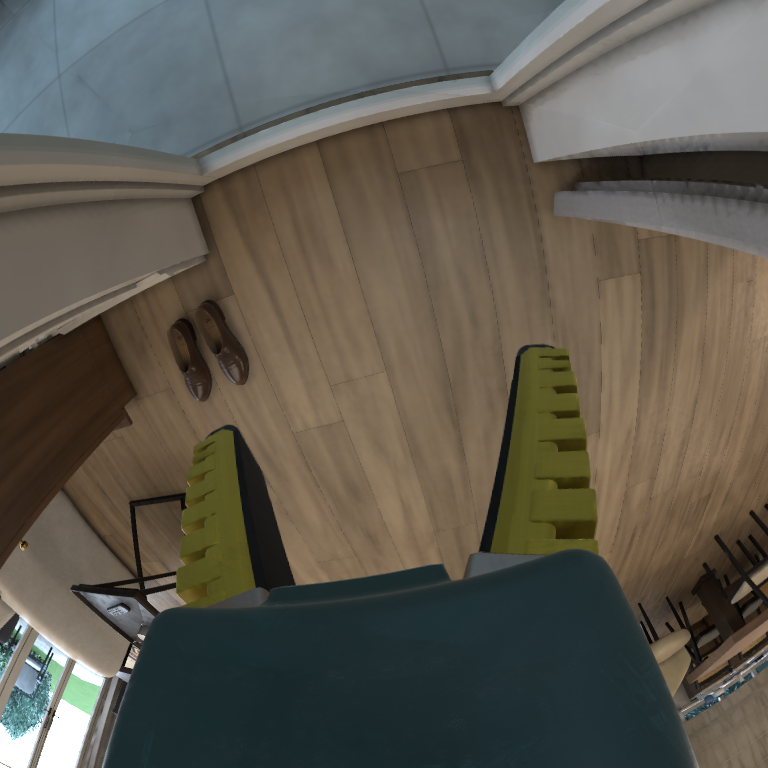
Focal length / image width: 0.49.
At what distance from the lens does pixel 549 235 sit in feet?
3.194

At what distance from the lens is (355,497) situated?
138.8 cm

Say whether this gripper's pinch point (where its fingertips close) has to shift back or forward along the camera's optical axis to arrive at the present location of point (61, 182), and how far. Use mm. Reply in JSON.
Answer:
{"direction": "forward", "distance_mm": 228}

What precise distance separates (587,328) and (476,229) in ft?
1.652

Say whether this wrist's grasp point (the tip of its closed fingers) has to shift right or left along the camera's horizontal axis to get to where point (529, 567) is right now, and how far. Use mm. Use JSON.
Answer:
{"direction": "right", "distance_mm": 22}

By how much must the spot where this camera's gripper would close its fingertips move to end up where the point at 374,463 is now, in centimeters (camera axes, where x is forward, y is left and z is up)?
(117.6, 3.2, -27.1)

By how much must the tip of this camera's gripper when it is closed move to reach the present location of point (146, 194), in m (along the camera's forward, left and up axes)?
(0.507, 0.534, 0.441)

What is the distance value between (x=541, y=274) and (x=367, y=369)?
61.3cm

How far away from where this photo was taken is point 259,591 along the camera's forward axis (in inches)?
2.42

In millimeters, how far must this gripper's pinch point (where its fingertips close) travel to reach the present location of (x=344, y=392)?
1055

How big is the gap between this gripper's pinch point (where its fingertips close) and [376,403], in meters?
1.069

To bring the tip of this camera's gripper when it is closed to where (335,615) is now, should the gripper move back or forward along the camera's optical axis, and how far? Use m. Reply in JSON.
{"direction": "back", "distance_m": 0.095}

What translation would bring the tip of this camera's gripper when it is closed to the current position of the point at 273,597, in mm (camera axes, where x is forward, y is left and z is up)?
(-85, 17, -23)

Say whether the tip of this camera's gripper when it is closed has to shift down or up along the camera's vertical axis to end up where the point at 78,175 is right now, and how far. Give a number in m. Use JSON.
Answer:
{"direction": "up", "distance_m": 0.343}

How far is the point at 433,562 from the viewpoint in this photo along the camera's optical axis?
1.591 m

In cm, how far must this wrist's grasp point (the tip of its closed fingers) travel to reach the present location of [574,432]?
7.7

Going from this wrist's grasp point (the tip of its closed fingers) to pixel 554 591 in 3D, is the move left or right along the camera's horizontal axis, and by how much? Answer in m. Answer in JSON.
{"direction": "right", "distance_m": 0.023}

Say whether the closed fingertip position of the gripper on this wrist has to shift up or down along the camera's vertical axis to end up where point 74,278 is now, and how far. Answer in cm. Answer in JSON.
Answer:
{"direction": "up", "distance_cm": 18.8}

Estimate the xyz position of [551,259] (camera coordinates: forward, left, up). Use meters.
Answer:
(1.006, -0.505, 0.376)

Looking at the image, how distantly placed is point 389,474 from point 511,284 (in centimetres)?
78.3
